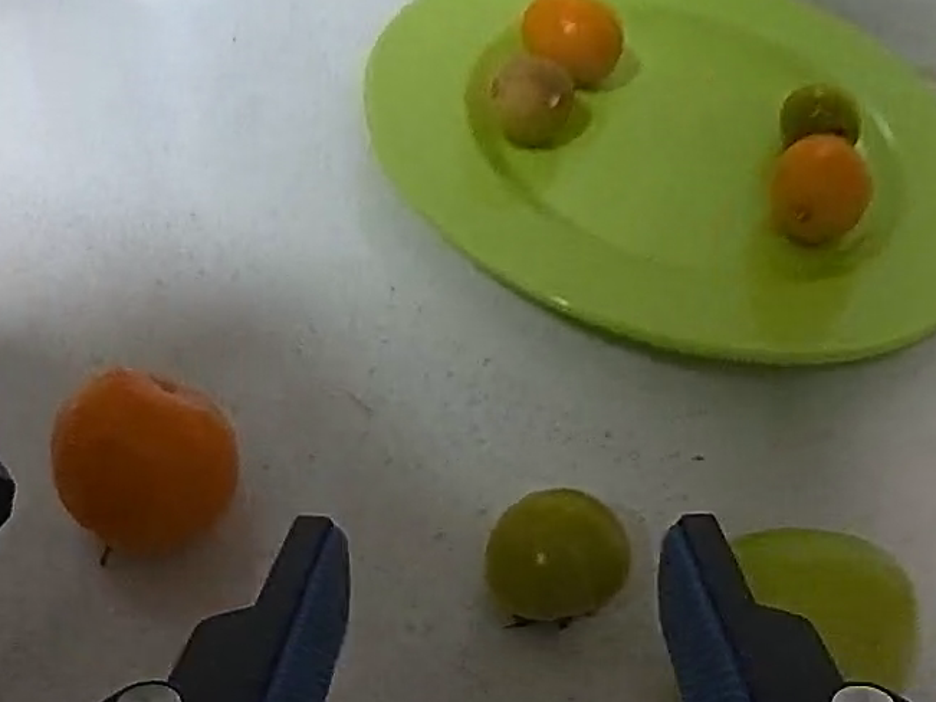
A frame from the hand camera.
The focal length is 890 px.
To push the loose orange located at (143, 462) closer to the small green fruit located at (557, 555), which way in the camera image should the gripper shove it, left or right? Right
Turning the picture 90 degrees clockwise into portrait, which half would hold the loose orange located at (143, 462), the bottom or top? Top
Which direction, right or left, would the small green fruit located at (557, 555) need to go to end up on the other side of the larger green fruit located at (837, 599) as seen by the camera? Right
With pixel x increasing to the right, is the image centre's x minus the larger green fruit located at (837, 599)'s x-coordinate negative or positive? Negative
